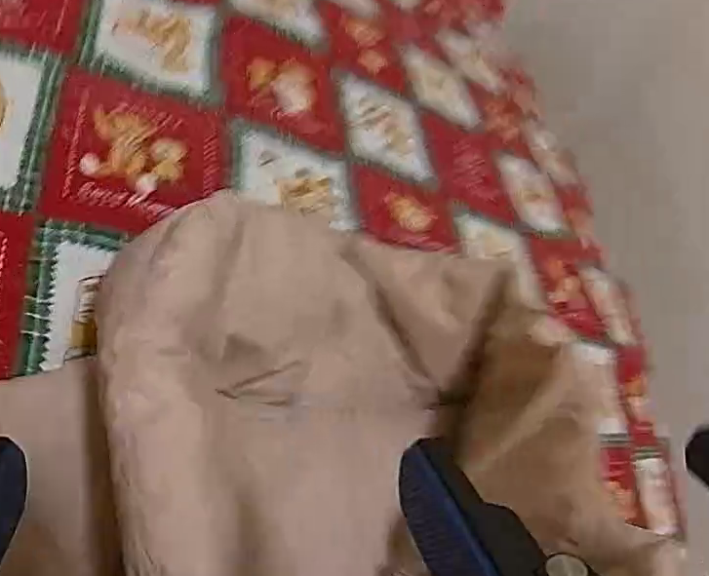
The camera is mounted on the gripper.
Query: How far away does the spot at (318, 138) sit from the point where this was shot? (in inches)
Result: 14.5 inches
Query: Which one is less deep in the scene, the spot at (514, 228) or the spot at (422, 519)?
Result: the spot at (422, 519)
Query: the spot at (329, 274) further from lens than the spot at (632, 446)
(Y/N)
Result: N
Query: Which is nearer in depth, the spot at (695, 264) or the spot at (109, 386)?
Result: the spot at (109, 386)
Query: Not the pixel distance, the real one: how far is the spot at (318, 138) from the spot at (514, 228)? (in inches)
Result: 7.9 inches
